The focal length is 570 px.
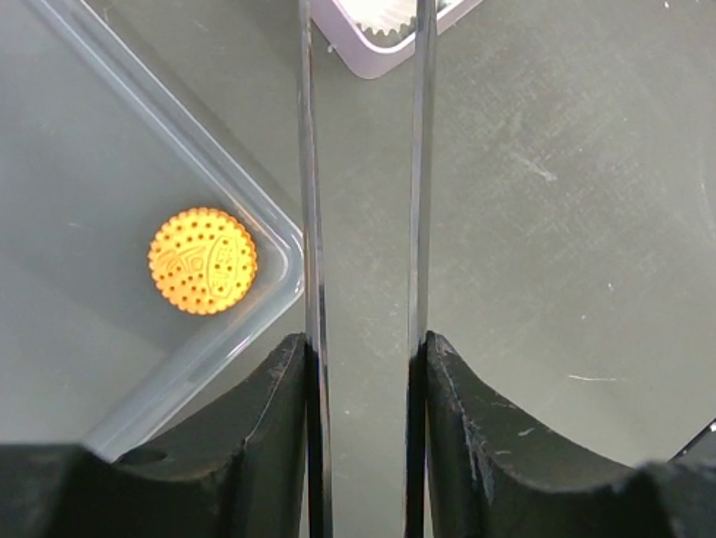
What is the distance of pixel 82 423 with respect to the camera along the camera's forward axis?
27.5 cm

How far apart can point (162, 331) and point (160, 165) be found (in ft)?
0.255

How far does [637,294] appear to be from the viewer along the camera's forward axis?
0.298 m

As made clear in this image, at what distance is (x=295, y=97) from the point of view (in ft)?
0.879

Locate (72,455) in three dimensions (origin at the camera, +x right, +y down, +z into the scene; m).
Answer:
(-0.020, 0.013, 0.041)

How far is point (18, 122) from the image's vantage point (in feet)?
0.838

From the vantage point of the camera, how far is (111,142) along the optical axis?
10.25 inches

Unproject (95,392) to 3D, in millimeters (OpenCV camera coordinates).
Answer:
(-126, 59, 274)

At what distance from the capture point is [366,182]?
27.6cm

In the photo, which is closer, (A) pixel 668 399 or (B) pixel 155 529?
(B) pixel 155 529

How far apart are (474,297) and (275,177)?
0.115 metres

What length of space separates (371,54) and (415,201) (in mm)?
76

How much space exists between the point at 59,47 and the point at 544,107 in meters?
0.227

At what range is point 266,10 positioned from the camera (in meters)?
0.262

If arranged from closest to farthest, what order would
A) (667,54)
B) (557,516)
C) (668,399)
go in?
(557,516) < (667,54) < (668,399)

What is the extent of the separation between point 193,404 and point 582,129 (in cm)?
23.6

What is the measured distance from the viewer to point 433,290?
0.939 ft

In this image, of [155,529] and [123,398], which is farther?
[123,398]

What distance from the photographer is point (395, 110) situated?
0.897 ft

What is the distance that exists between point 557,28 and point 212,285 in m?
0.206

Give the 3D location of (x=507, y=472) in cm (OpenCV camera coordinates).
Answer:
(1.6, 2.2, 6.2)

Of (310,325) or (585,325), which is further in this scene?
(585,325)

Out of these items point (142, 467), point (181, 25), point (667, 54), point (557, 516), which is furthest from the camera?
point (667, 54)
